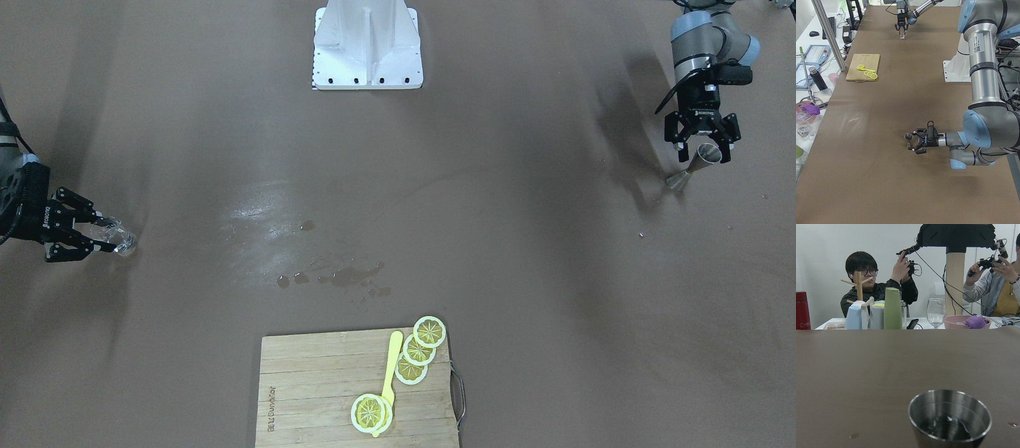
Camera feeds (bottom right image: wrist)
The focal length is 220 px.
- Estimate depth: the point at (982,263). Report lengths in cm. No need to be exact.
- 135 centimetres
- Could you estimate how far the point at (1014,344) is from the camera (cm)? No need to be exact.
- 58 centimetres
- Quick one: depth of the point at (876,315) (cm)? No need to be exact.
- 81 centimetres
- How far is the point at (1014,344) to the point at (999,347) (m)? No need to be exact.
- 0.06 metres
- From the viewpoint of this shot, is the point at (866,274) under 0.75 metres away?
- No
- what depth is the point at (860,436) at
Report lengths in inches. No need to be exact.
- 10 inches
